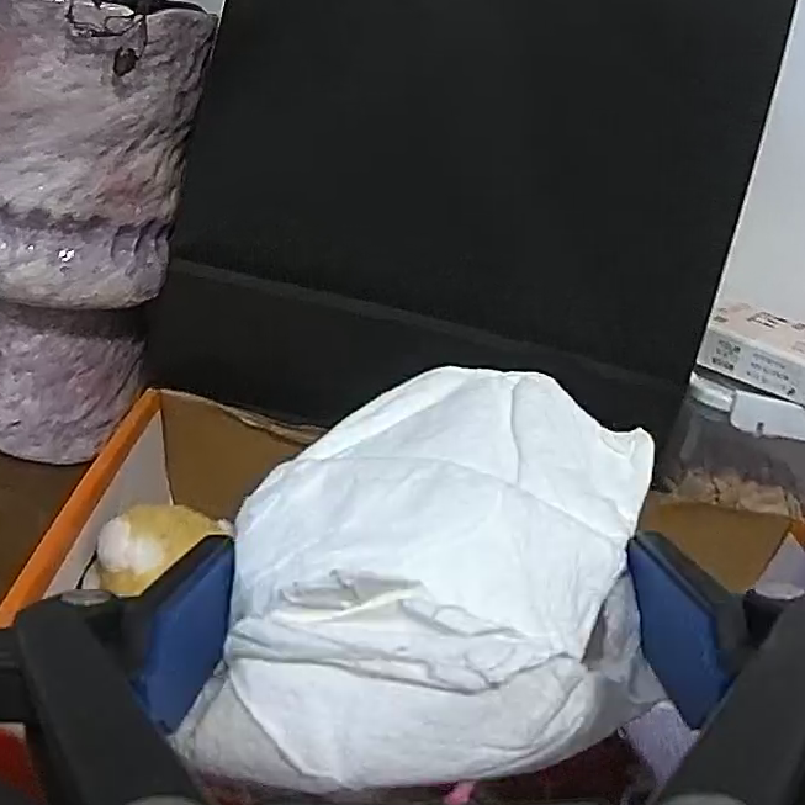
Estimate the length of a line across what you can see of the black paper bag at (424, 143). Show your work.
True size: about 25.2 cm
Edges: (200, 80), (735, 230)
Size in pixels = sqrt((735 - 200)^2 + (230 - 80)^2) = 556 px
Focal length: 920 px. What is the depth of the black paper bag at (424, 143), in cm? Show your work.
Distance from the camera = focal length * true size / size in pixels = 920 * 25.2 / 556 = 41.7 cm
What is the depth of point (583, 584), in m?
0.131
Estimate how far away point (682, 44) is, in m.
0.383
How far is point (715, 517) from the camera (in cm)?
43.3
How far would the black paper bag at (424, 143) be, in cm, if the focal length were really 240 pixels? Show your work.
Distance from the camera = focal length * true size / size in pixels = 240 * 25.2 / 556 = 10.9 cm
